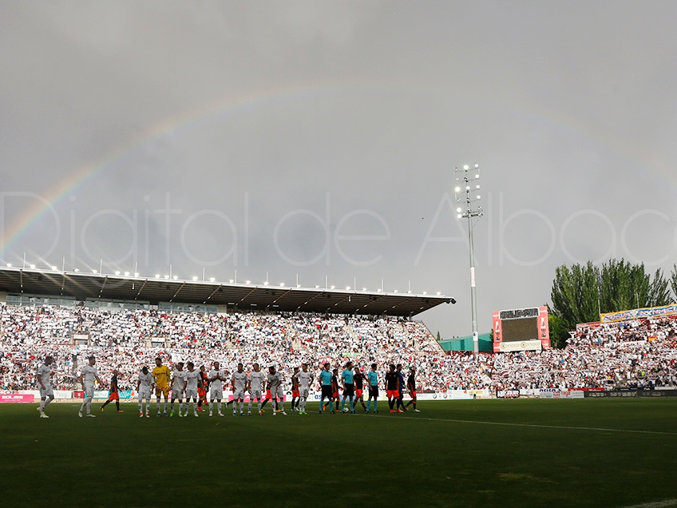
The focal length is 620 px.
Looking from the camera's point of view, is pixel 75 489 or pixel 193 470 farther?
pixel 193 470

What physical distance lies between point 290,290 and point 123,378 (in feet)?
67.6

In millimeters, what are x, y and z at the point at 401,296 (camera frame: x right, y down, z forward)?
(7308, 4920, 70826)

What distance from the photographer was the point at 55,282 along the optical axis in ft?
200

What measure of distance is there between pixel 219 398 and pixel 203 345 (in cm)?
3648

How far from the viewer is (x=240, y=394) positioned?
79.5 feet

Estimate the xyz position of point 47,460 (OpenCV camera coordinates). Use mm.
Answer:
(-4238, 3017, 9313)

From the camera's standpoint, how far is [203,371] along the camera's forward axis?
26.7 meters

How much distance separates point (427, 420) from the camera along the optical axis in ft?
60.8

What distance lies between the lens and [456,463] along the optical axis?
8.31 m

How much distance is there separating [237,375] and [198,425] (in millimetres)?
6337

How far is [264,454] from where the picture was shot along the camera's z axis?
32.4 feet

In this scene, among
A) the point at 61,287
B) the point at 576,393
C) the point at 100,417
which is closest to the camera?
the point at 100,417

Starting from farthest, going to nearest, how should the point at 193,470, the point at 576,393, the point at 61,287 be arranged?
the point at 61,287 > the point at 576,393 > the point at 193,470

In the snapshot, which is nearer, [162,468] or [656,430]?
[162,468]

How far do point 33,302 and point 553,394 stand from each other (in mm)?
50119

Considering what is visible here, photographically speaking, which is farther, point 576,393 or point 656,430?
point 576,393

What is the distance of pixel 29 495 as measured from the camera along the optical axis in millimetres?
6368

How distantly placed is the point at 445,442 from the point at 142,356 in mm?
49521

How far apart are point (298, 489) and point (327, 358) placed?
55563 mm

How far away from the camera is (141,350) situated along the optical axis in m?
58.4

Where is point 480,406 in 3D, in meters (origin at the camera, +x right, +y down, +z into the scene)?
(7.10, 7.62, 30.70)

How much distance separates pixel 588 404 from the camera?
102 feet
